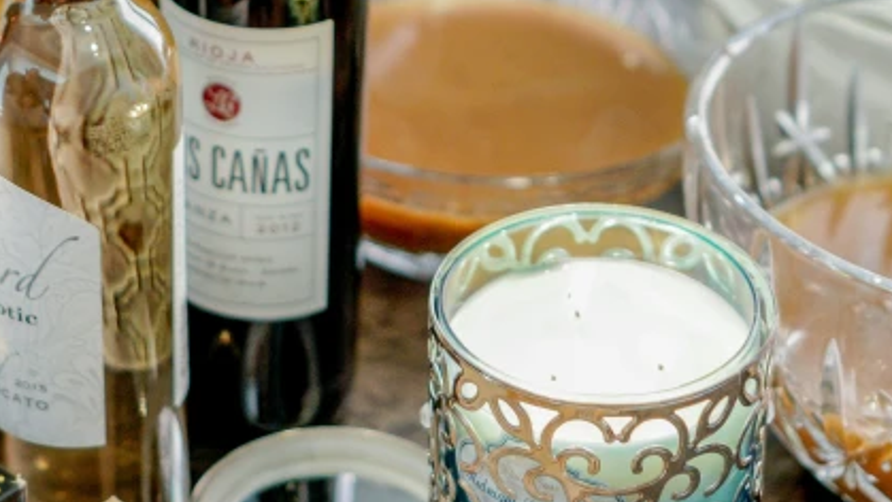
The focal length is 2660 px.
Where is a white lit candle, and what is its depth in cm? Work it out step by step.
Pixel: (599, 328)
Edges: (454, 326), (748, 330)
Size in the image = sqrt((748 - 454)^2 + (330 - 326)^2) = 294 px
True size: about 9.9 cm
Distance = focal length * true size / size in the image = 2660 * 9.9 / 294 = 89.6 cm
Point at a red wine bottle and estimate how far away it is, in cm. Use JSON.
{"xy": [267, 77], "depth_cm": 94.3}
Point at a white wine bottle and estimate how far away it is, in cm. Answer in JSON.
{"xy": [73, 177], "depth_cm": 90.4}
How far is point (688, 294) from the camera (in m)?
0.907
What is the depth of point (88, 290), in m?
0.905
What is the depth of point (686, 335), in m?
0.894
